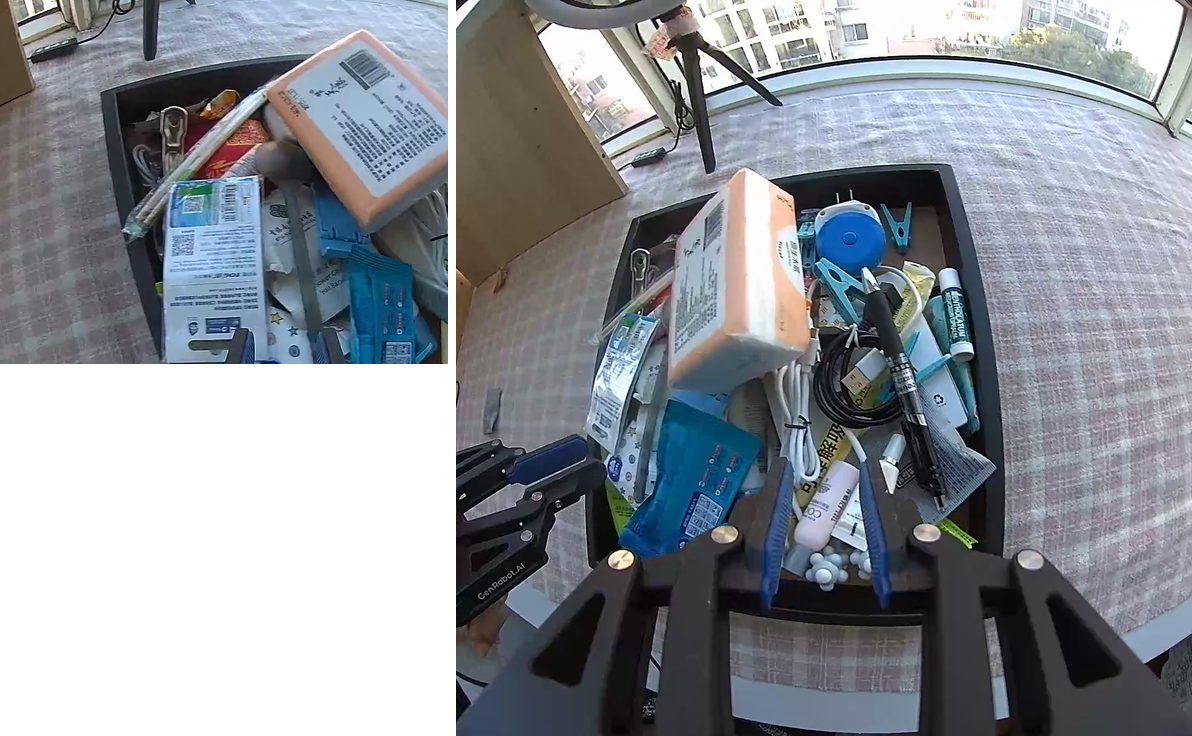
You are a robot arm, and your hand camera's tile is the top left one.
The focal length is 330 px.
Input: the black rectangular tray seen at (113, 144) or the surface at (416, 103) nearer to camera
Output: the surface at (416, 103)
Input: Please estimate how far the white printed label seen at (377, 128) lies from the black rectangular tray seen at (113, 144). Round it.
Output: 19 centimetres
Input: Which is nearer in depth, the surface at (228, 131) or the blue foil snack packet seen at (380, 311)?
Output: the blue foil snack packet seen at (380, 311)
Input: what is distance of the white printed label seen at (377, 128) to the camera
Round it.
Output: 17 centimetres
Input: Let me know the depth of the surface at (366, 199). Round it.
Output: 17 centimetres
